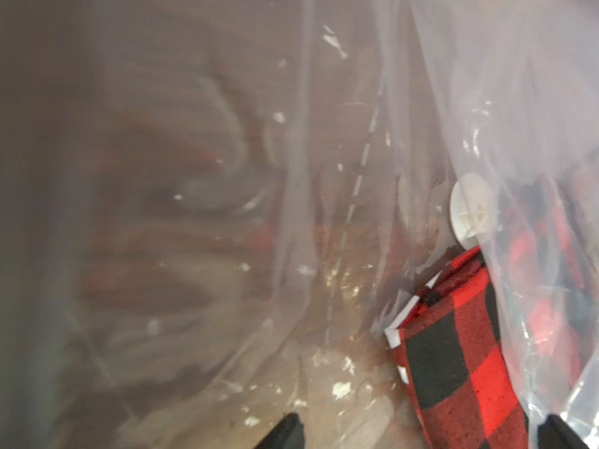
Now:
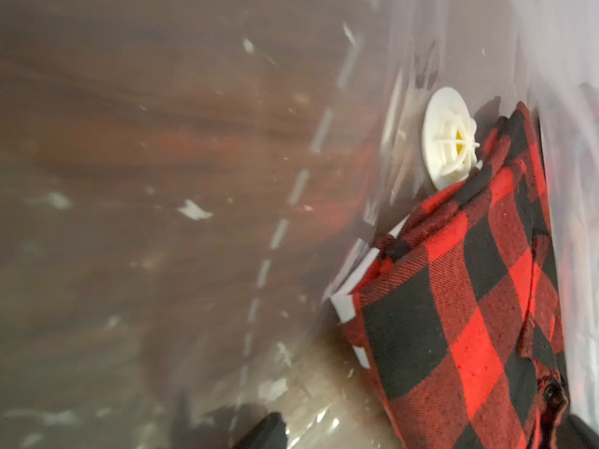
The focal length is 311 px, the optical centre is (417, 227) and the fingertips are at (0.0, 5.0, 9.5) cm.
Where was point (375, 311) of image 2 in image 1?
[413, 342]
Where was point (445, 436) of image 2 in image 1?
[464, 445]
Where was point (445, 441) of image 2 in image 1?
out of view
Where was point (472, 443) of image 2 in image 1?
out of view
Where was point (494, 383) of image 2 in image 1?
[510, 411]
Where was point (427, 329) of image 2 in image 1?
[452, 358]
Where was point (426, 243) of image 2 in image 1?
[453, 293]
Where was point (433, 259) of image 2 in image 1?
[458, 305]
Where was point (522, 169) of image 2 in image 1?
[543, 229]
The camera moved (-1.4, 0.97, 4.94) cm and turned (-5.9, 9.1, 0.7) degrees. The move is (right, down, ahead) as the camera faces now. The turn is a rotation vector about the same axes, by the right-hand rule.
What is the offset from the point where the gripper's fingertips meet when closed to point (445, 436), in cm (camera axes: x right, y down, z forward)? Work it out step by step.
Same point in image 1: (464, 445)
Lens distortion: small, but non-square pixels can throw off triangulation
Depth by eye: about 13.9 cm
Right of the camera: about 1.3 cm
Down from the camera: about 8.7 cm
Offset = (right, down, depth) - fingertips = (1.3, 8.7, 13.9) - (0.0, 5.0, 9.5) = (1.3, 3.7, 4.4) cm
Is that point where the fingertips would close? no
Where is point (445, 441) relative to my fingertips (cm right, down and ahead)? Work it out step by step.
Same point in image 1: out of view, so can't triangulate
Depth by eye: about 13.8 cm
Right of the camera: about 1.3 cm
Down from the camera: about 8.9 cm
Offset = (right, down, depth) - fingertips = (1.3, 8.9, 13.8) - (0.0, 5.0, 9.5) = (1.3, 3.9, 4.3) cm
Is that point where the fingertips would close? no
